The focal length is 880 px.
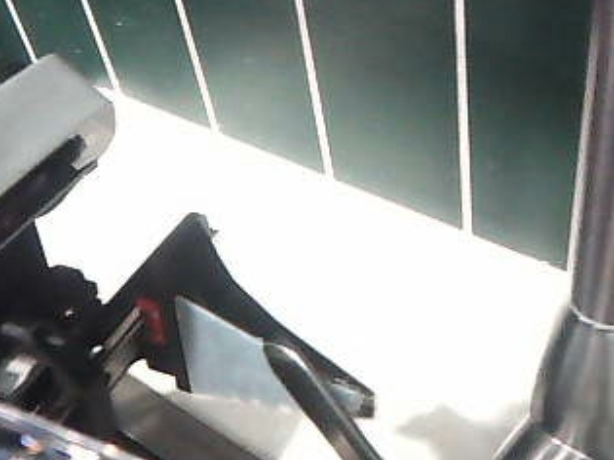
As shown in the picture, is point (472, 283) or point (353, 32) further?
point (472, 283)

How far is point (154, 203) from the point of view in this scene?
527 millimetres

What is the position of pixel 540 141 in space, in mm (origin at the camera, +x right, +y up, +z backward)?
(87, 33, -331)

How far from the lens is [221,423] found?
16.03 inches

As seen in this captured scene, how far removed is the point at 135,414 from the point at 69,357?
168 millimetres

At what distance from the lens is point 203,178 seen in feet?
1.615

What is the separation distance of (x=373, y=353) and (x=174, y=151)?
0.542 feet

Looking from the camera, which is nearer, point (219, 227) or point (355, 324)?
point (355, 324)

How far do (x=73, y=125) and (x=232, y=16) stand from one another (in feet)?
0.670

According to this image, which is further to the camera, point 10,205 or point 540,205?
point 540,205

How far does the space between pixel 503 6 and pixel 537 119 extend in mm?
45

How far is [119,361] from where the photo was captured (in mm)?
287

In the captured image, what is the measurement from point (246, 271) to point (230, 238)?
2.8cm

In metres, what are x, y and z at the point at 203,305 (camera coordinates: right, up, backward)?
(-0.031, -0.022, -0.264)

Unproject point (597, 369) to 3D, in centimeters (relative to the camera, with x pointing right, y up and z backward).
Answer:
(8.2, -3.9, -24.9)

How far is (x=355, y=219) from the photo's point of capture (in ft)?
1.410

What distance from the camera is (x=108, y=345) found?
0.913ft

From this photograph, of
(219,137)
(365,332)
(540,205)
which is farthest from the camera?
(219,137)

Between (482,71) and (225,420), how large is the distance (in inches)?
7.73

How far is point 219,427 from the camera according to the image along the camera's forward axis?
1.334ft

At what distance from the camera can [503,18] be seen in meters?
0.307

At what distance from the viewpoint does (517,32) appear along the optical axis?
1.005 feet

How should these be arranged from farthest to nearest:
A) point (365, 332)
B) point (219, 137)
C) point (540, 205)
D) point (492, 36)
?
point (219, 137) → point (365, 332) → point (540, 205) → point (492, 36)
